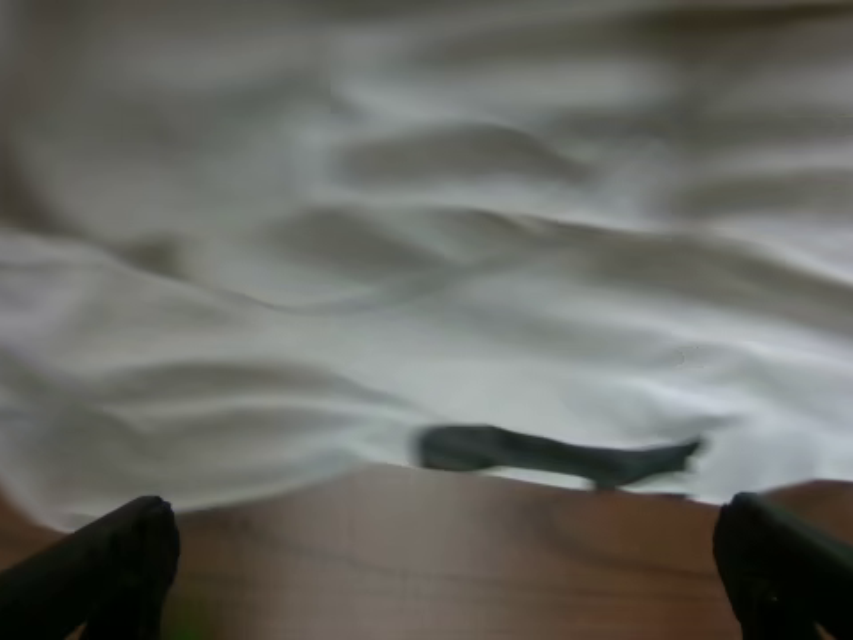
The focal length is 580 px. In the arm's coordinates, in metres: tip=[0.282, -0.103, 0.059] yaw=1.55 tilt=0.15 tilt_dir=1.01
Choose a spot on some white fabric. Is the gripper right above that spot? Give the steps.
White fabric: pixel (299, 228)
Where the gripper would land: (411, 309)
Offset right in the image ~ -0.028 m
Offset up in the image ~ 0.024 m
Image right, in the arm's axes = (cos(yaw), sin(yaw)) = (cos(1.55), sin(1.55)) = (0.021, 1.000)
Image up, in the arm's axes = (-sin(yaw), cos(yaw)) = (-1.000, 0.021)
Move = offset right * image right + offset up * image up = -0.028 * (0.021, 1.000) + 0.024 * (-1.000, 0.021) = (-0.025, -0.027) m
New position = tip + move = (0.282, -0.103) + (-0.025, -0.027) = (0.257, -0.130) m
Distance to move = sqrt((-0.025)**2 + (-0.027)**2) = 0.037 m
Lined up (within 0.02 m)? 0.037 >= 0.02, so no
